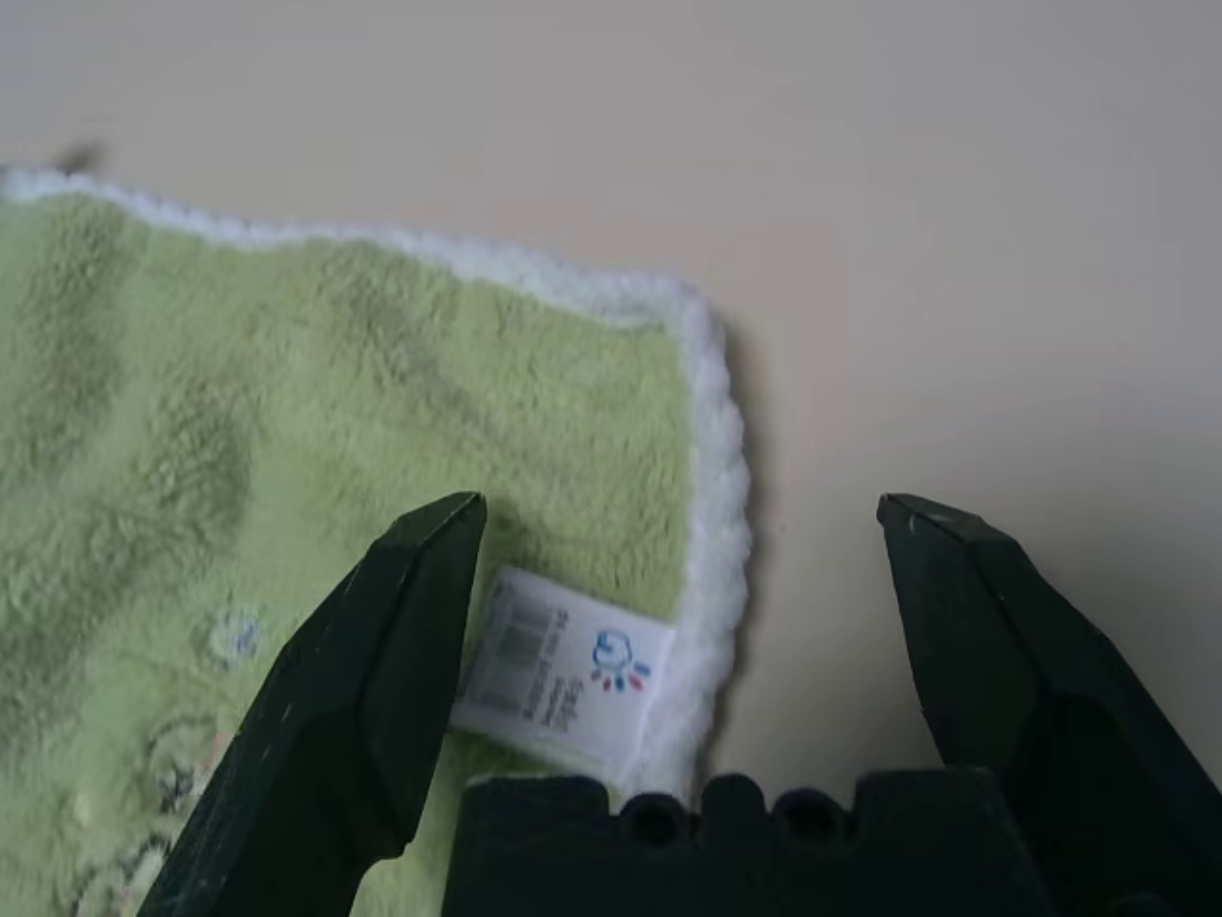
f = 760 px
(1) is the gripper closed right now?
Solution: No, its two fingers are wide apart.
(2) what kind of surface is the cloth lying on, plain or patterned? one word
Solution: Plain
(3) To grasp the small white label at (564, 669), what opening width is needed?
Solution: 32 mm.
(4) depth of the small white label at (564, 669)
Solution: 131 mm.
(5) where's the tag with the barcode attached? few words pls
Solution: on the cloth's white edging
